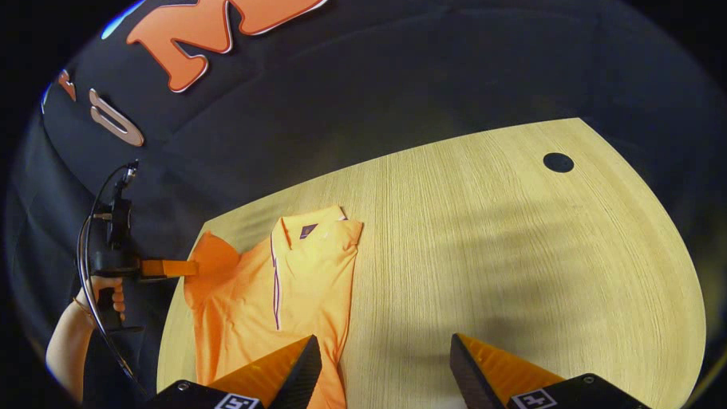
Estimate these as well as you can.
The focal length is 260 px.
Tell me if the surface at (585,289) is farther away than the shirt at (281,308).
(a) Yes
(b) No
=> b
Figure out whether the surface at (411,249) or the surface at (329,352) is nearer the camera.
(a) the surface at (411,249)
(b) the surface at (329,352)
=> b
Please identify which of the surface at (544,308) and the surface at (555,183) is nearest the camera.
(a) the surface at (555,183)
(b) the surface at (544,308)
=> b
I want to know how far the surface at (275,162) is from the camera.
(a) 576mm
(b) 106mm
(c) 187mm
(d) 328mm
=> a
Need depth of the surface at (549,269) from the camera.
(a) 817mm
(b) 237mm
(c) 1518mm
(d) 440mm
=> b
